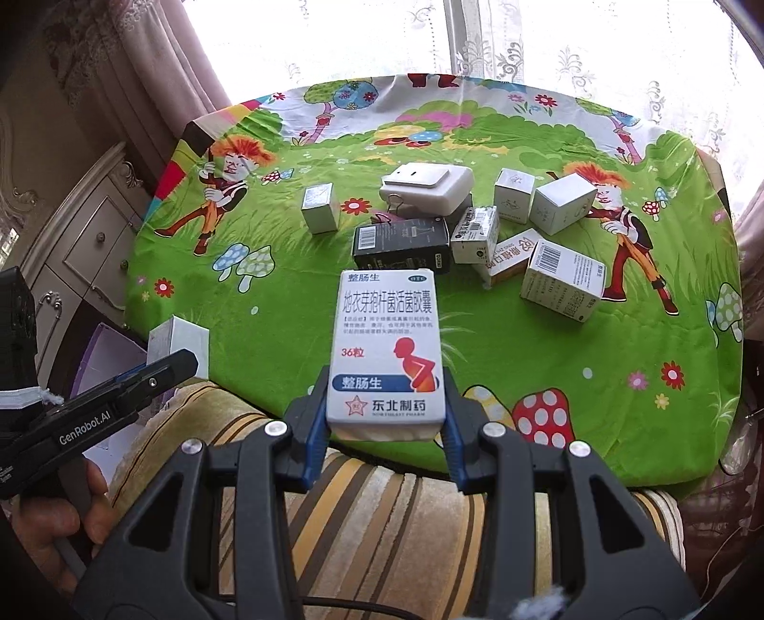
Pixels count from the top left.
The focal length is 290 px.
Confirm or deny: the white printed rectangular carton at x=386, y=392 is wider than 10 cm.
no
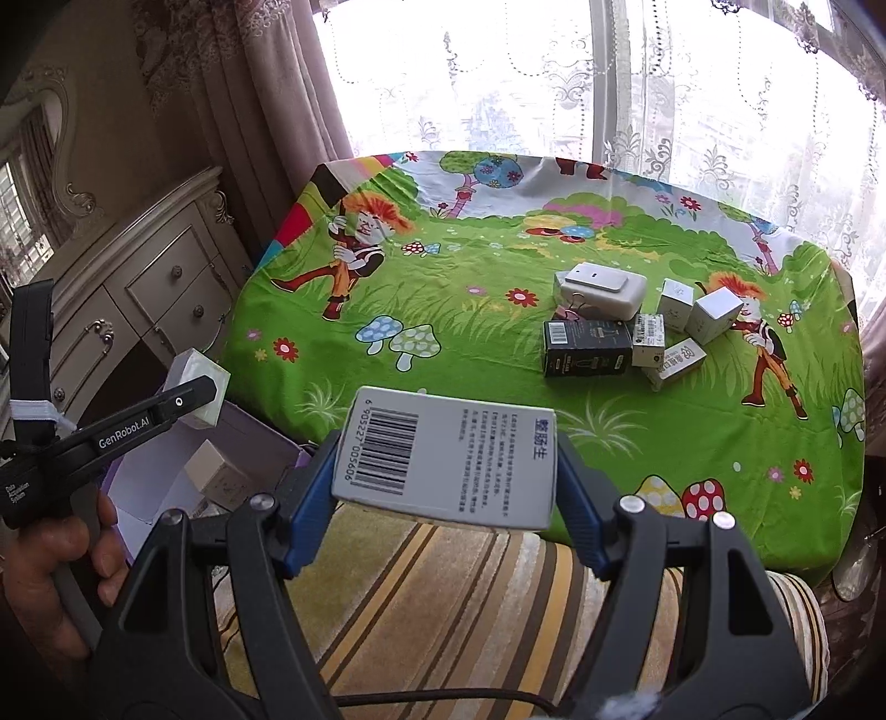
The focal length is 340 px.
Confirm or deny: the black box at x=576, y=346 is wider than 2.3 cm.
yes
